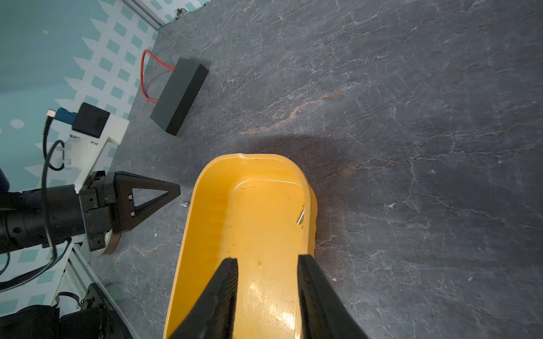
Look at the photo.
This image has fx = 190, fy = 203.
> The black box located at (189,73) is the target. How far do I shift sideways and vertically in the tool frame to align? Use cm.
Move 17.9 centimeters left and 6.8 centimeters up.
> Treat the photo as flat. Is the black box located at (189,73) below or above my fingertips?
In the photo, the black box located at (189,73) is above the fingertips.
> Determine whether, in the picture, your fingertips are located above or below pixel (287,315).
In the picture, the fingertips are above pixel (287,315).
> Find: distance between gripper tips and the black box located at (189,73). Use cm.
44.8 centimeters from the fingertips.
